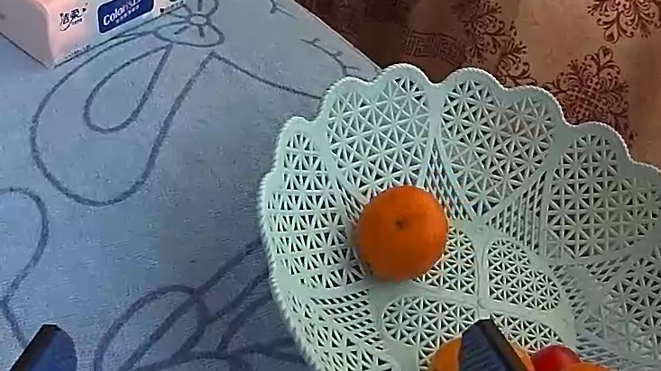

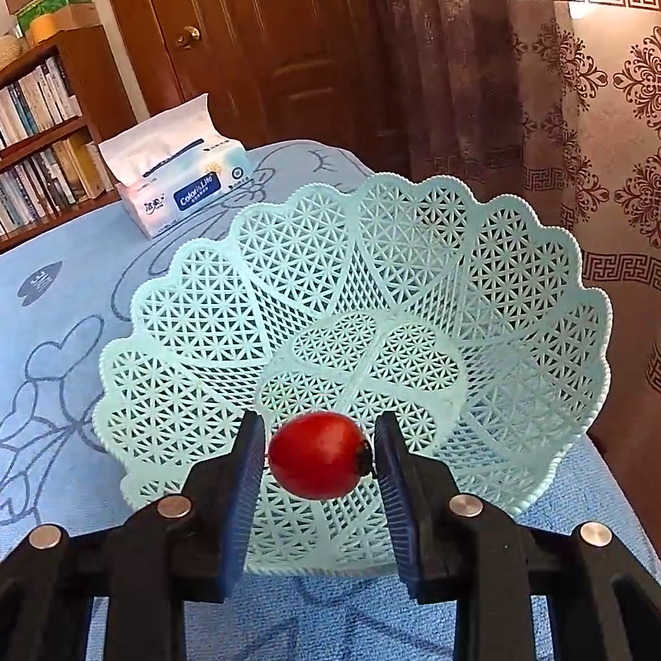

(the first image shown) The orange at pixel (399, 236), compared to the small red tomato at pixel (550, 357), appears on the left side in the image.
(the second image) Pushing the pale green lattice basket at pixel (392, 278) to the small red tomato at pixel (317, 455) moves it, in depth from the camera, closer
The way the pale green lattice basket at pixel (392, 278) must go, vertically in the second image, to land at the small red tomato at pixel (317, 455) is down.
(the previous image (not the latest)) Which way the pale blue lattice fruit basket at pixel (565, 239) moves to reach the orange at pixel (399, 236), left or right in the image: left.
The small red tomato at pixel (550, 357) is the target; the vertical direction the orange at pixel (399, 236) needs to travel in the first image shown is down.
